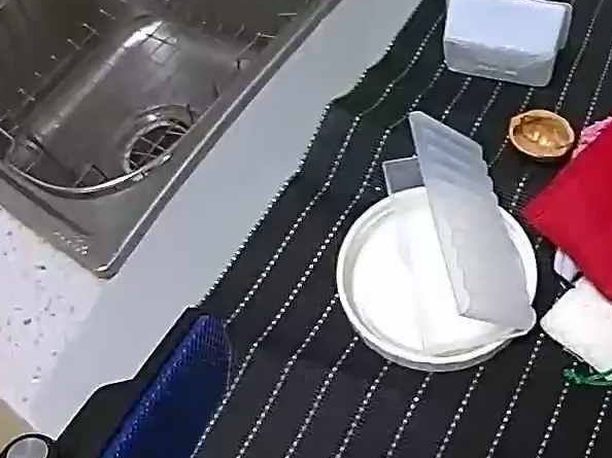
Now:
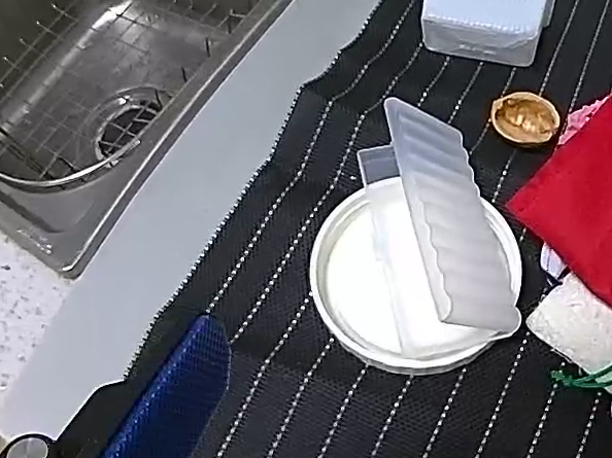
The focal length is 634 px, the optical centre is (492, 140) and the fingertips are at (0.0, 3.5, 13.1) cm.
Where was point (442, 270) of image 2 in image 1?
[462, 272]
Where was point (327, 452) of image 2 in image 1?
[348, 443]
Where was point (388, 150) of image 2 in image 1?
[413, 162]
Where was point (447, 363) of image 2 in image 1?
[465, 360]
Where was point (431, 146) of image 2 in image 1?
[453, 157]
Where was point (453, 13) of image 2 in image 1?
[474, 35]
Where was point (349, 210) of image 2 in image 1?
[375, 217]
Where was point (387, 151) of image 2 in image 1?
[412, 162]
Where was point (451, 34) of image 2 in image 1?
[472, 55]
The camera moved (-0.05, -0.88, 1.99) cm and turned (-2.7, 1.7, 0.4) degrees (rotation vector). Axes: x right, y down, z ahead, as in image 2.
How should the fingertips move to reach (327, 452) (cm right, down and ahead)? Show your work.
In image 1: (348, 443)
Lens distortion: too large to triangulate
Depth by eye ≈ 24.2 cm
Right of the camera ≈ -7.1 cm
Down from the camera ≈ 13.4 cm
From the fingertips = (right, down, depth) - fingertips = (-7.1, 13.4, 24.2) - (0.0, 3.5, 13.1) = (-7.1, 9.9, 11.1) cm
If I closed now, would that point be between the fingertips? no
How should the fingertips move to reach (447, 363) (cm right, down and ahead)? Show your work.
In image 1: (465, 360)
Lens distortion: small
Corrected for the turn = (465, 360) rotated by (2.7, -1.7, -0.4) degrees = (448, 328)
Shift in y = 328 - 363 = -35 px
Pixels from centre = 328 - 140 = 188 px
Depth = (focal length · move down - pixels from centre · move ahead) / shift = (634 · (-0.88) - 188 · 1.99) / (-35) = (-557.92 - 374.12) / (-35) = -932.04 / (-35) = 26.6 cm
Right of the camera ≈ -2.0 cm
Down from the camera ≈ 9.8 cm
From the fingertips = (right, down, depth) - fingertips = (-2.0, 9.8, 26.6) - (0.0, 3.5, 13.1) = (-2.0, 6.3, 13.5) cm
If I closed now, would that point be between the fingertips? no
